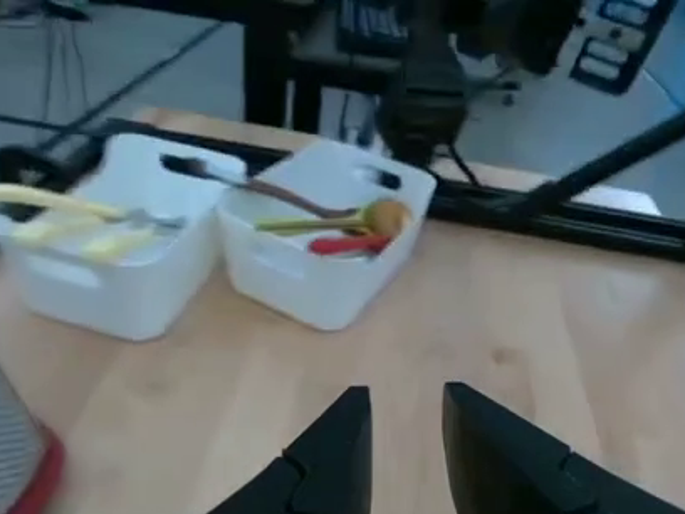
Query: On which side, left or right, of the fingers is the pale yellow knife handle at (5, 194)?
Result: Compared with the jaws, the pale yellow knife handle at (5, 194) is off to the left.
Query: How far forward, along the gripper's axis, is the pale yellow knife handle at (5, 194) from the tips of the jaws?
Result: The gripper's remaining advance to be level with the pale yellow knife handle at (5, 194) is 13.0 inches.
